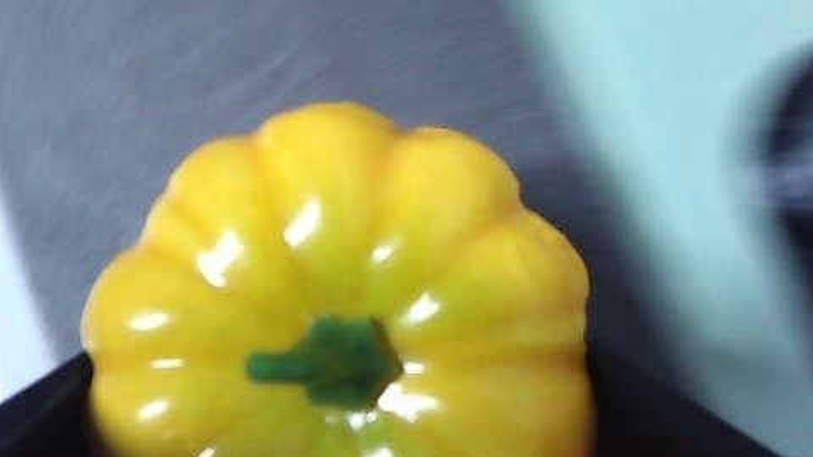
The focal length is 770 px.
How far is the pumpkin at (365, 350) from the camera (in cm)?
10.3
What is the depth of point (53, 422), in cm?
10.2
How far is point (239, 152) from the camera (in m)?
0.110
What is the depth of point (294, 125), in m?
0.109
